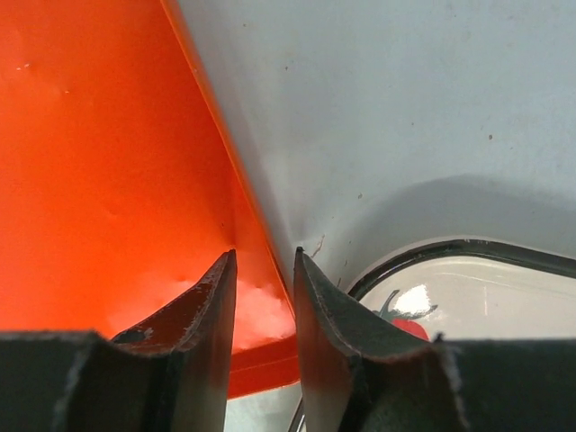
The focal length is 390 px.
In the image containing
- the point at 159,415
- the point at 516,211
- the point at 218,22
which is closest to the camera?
the point at 159,415

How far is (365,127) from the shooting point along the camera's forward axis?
0.136 meters

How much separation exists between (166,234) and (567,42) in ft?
0.499

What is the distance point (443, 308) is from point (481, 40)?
0.102m

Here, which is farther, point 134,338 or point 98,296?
point 98,296

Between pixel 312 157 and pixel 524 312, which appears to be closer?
pixel 312 157

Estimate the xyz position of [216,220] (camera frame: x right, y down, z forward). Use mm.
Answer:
(-28, 2, 151)

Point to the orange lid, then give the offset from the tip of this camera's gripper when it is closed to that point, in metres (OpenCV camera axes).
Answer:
[19, 162], offset (-0.092, -0.037, -0.009)

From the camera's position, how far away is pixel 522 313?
6.54 inches

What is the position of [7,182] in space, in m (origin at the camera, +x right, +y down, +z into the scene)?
(-0.109, -0.013, 0.144)

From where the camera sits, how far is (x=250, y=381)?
0.178m

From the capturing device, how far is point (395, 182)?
0.145 meters

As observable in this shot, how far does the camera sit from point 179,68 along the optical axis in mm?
125

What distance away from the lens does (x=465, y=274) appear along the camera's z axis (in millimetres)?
157

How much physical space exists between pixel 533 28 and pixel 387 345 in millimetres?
113

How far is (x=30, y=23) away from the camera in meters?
0.119

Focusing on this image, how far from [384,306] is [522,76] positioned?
0.097 metres

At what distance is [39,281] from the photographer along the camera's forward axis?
16.5 centimetres
